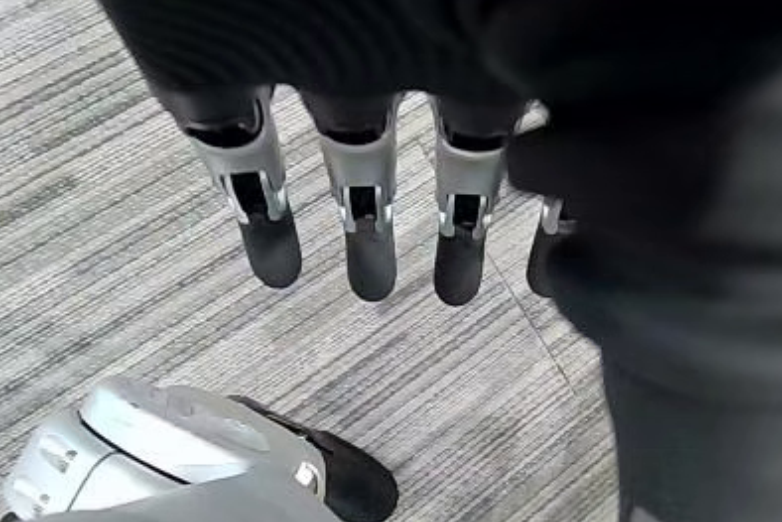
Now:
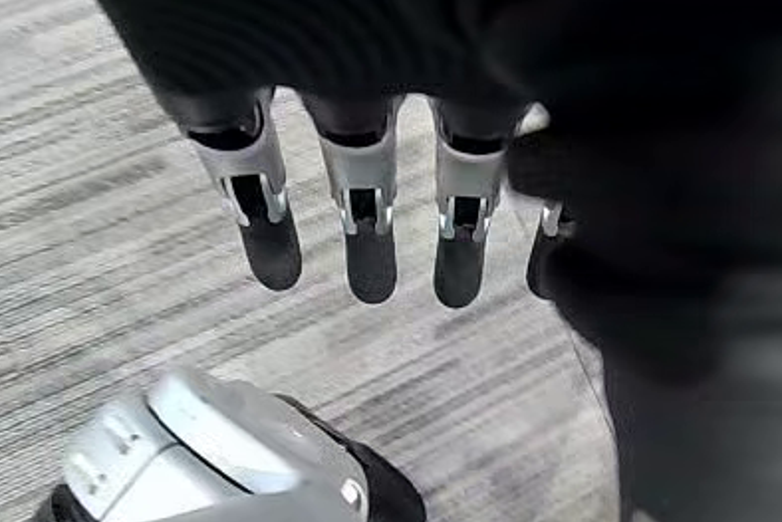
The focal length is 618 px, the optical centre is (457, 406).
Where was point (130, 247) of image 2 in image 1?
[52, 270]
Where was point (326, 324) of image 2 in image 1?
[265, 318]
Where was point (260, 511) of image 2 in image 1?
[196, 492]
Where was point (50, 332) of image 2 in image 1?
out of view
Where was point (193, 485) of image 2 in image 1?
[140, 484]
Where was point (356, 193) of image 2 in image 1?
on the gripper
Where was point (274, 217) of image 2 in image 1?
on the gripper
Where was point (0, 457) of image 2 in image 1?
out of view
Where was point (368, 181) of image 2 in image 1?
on the gripper
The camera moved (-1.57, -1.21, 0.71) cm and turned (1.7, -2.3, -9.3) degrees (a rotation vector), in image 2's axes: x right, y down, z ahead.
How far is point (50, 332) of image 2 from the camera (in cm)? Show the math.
In image 1: out of view, so can't triangulate
Depth ≈ 47.1 cm
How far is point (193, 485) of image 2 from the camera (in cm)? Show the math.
In image 1: (140, 484)
Lens distortion: small
Without the rotation = (140, 484) rotated by (-1.7, 2.3, 9.3) degrees = (160, 451)
Shift in y = 451 − 485 = -34 px
Pixels from centre = 451 − 406 = 45 px
Depth = (focal length × move down − pixels from centre × move ahead) ÷ shift = (618 × (-1.21) − 45 × 0.71) ÷ (-34) = (-747.78 − 31.95) ÷ (-34) = -779.73 ÷ (-34) = 22.9 cm
